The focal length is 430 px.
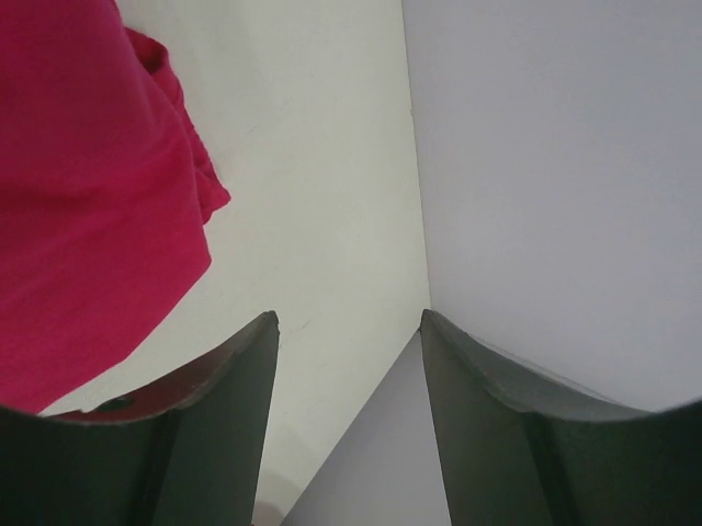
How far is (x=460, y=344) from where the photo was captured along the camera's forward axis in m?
0.11

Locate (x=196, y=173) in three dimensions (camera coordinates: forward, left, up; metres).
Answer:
(0.262, 0.096, 0.059)

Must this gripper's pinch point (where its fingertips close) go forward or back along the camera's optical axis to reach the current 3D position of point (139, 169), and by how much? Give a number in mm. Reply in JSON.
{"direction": "forward", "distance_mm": 72}

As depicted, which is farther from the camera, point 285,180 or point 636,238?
point 636,238

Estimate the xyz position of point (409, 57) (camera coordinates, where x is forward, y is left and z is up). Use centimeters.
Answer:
(46.1, -6.2, 22.9)

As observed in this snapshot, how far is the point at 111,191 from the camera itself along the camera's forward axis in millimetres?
211

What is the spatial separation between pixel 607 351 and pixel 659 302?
13.1 centimetres

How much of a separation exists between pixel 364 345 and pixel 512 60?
402 millimetres

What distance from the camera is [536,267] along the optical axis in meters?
0.56

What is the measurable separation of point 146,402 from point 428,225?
592 millimetres

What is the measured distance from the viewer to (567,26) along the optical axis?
34.9 cm

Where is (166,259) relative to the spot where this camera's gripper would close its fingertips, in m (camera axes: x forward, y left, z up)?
(0.107, 0.110, 0.023)

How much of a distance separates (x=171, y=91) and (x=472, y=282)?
53.2cm

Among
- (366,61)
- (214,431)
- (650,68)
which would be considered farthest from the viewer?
(366,61)

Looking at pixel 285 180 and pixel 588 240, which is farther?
pixel 588 240

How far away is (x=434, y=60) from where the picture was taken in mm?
445

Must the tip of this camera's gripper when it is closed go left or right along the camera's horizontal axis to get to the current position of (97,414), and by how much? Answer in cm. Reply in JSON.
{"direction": "left", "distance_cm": 3.8}

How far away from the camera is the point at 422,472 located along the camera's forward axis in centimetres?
66.9

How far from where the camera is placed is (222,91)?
0.29 m

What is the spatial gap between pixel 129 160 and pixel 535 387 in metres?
0.21

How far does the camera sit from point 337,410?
2.054 ft

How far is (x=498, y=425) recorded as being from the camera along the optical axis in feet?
0.23

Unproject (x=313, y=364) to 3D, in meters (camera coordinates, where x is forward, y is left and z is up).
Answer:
(0.523, 0.048, -0.117)

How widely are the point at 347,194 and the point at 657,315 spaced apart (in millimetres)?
385

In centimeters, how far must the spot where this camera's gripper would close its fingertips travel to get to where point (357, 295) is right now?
40.0

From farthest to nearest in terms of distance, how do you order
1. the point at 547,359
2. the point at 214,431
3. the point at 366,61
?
the point at 547,359 > the point at 366,61 > the point at 214,431
